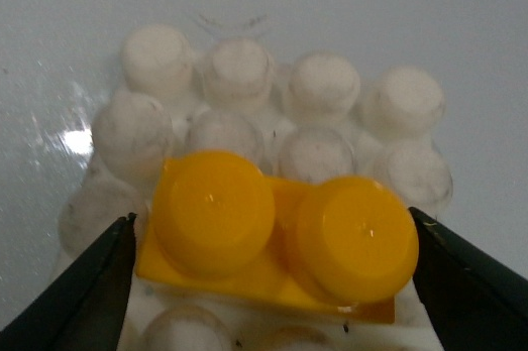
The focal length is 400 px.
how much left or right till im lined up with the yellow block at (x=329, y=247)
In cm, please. Estimate: 1.2 centimeters to the right.
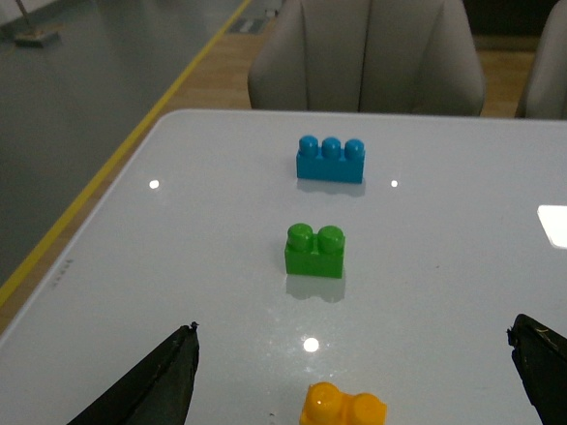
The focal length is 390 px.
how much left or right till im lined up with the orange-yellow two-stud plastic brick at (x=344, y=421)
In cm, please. Estimate: 1.8 centimeters to the right.
